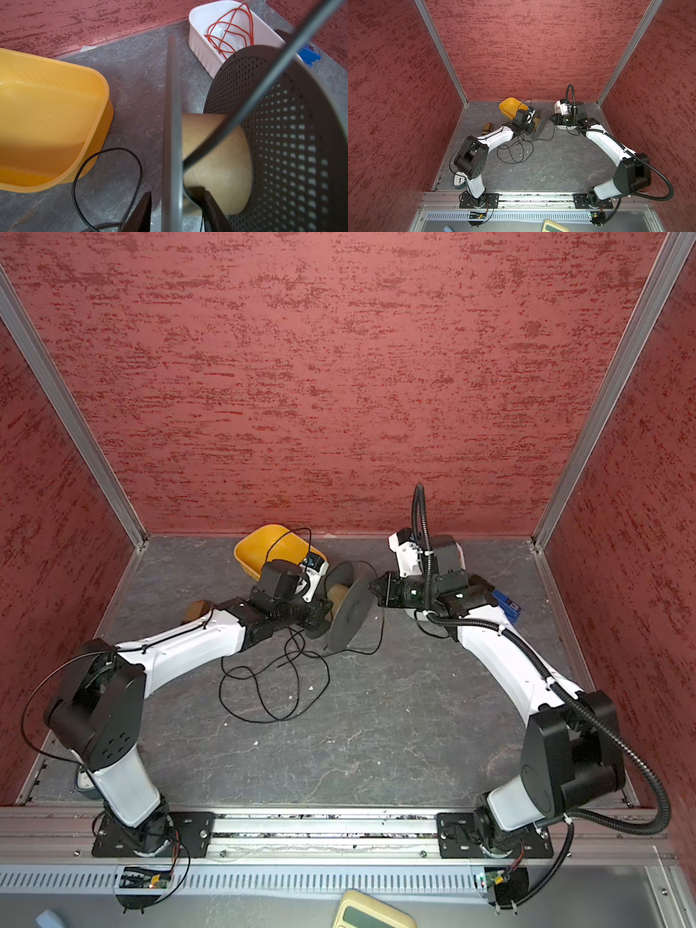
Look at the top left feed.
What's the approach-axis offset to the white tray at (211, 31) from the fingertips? 34.6 centimeters
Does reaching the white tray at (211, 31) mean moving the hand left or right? Right
